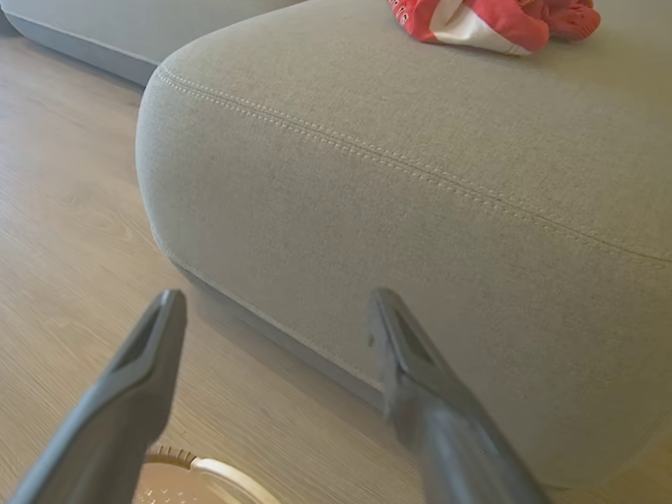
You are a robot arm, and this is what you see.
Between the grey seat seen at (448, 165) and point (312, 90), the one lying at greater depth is point (312, 90).
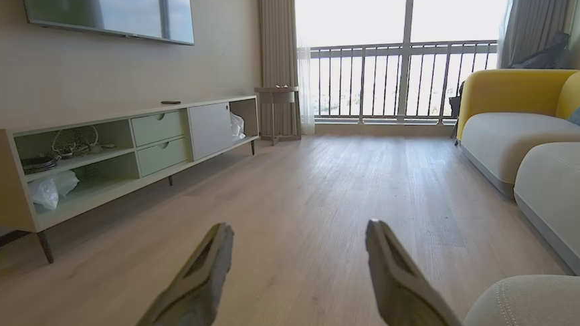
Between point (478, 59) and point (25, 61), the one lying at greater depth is point (478, 59).
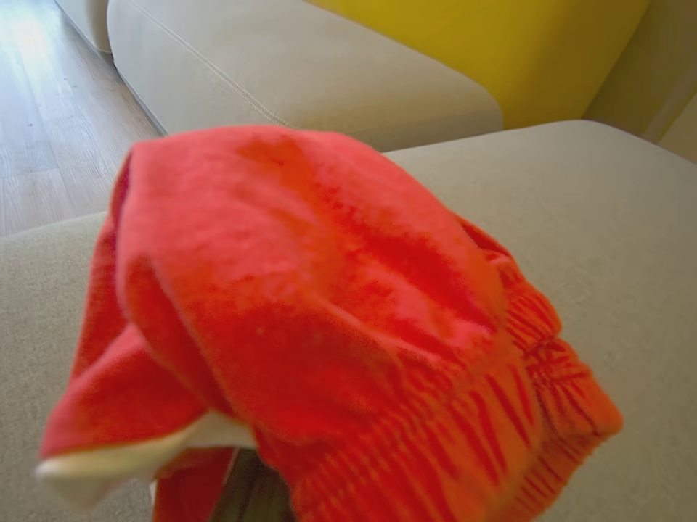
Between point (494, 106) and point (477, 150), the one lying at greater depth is point (494, 106).
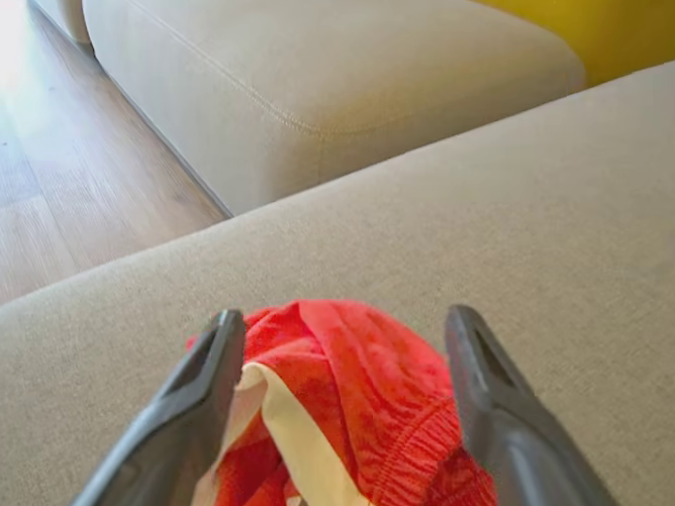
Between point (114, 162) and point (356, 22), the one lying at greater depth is point (114, 162).
